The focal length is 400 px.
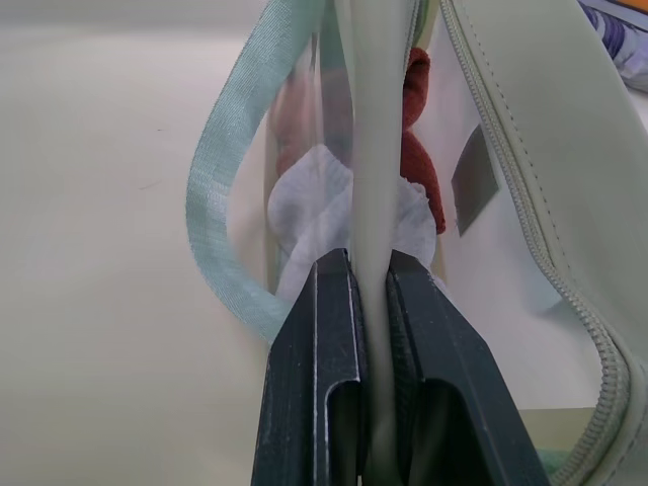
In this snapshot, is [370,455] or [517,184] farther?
[517,184]

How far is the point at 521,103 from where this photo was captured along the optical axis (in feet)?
0.328

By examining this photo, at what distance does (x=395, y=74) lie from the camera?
80 mm

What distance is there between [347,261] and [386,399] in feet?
0.085

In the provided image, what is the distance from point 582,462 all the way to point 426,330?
1.39 inches

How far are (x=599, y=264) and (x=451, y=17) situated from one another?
0.252 feet

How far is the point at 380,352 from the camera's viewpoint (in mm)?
68

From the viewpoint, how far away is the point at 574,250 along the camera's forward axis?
0.289ft

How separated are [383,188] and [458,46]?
60 millimetres

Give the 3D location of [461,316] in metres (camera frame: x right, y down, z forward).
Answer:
(0.023, 0.012, 0.065)

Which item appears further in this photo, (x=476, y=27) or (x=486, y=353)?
(x=476, y=27)

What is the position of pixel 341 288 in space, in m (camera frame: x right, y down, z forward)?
(0.004, 0.008, 0.070)

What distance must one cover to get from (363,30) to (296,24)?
0.167 feet

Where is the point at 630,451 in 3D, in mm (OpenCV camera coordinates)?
(52, 35, 66)

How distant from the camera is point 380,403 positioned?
66 mm

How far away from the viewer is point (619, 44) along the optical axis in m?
0.402

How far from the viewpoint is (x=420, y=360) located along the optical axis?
0.058 metres

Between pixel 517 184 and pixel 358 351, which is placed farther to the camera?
pixel 517 184

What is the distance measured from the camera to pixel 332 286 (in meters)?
0.071

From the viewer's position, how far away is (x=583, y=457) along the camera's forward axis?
0.065 meters

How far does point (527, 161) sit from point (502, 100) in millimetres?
18
